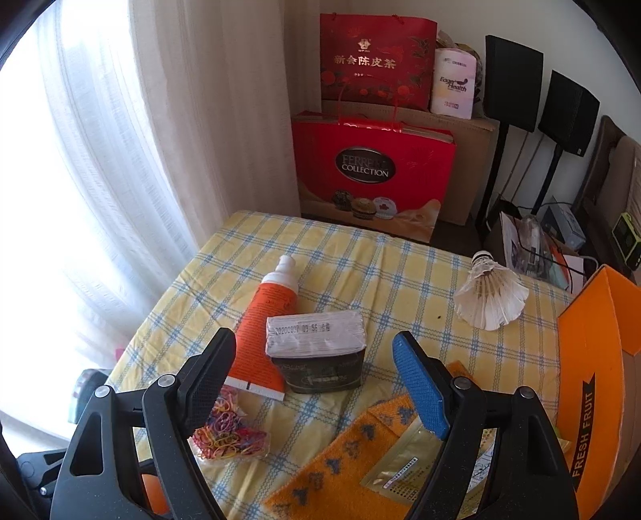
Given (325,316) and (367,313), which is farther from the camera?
(367,313)

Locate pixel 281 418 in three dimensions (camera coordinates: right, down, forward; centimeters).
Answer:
(-2.3, 11.0, 15.3)

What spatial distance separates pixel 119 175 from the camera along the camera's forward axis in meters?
0.202

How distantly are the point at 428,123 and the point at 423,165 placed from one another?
108mm

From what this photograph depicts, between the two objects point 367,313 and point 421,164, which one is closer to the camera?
point 367,313

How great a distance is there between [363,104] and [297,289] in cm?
41.8

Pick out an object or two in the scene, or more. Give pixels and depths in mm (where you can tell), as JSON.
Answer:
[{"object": "white shuttlecock", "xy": [491, 294], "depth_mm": 196}, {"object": "orange cardboard box", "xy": [601, 360]}, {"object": "small dark box", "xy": [319, 352], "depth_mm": 115}, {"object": "orange tube", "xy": [257, 339], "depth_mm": 173}]

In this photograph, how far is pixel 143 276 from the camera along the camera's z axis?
33.9 cm

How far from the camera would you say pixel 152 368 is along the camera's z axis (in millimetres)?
180

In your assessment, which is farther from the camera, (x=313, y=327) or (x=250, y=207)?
(x=250, y=207)

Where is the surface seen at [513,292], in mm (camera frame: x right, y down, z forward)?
(177, 24, 166)

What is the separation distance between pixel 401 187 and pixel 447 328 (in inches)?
12.83

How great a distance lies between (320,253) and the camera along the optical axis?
10.15 inches

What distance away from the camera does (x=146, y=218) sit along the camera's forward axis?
0.846 ft

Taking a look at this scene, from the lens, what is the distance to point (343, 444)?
0.126 metres

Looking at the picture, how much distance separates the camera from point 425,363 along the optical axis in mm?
83

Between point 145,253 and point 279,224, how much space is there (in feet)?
0.684

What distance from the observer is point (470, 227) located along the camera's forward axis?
0.536 metres
